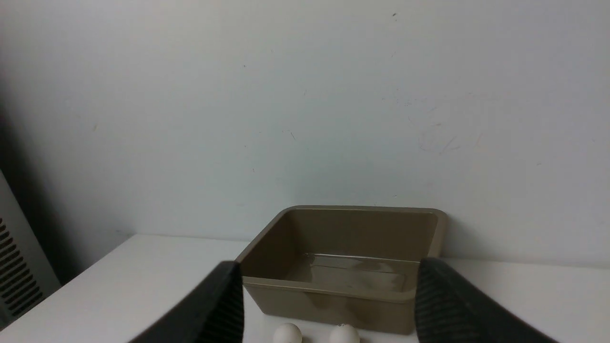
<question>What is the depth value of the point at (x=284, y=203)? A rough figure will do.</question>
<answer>Around 84 centimeters.</answer>
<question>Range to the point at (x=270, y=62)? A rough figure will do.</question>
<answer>Maybe 72 centimeters.</answer>
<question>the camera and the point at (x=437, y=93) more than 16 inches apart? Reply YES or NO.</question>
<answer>YES</answer>
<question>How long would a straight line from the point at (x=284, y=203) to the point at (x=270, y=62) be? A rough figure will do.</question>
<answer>Estimated: 27 centimeters.</answer>
